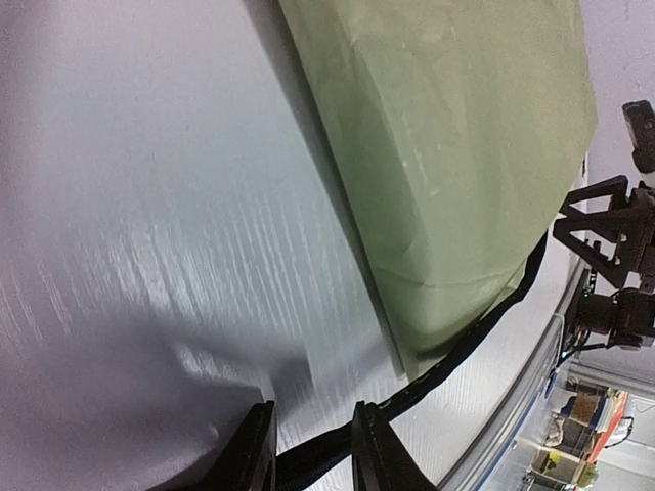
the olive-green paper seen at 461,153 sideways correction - right: 4.0 cm
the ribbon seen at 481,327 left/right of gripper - right
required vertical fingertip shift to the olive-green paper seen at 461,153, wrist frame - up: 7.0 cm
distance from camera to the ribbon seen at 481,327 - 13.8 cm
